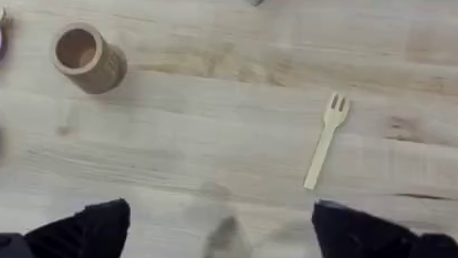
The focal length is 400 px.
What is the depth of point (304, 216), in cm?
43.8
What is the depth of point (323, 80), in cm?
45.7
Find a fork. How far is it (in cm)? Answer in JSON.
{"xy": [339, 105], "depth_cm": 44.8}
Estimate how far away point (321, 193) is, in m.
0.439
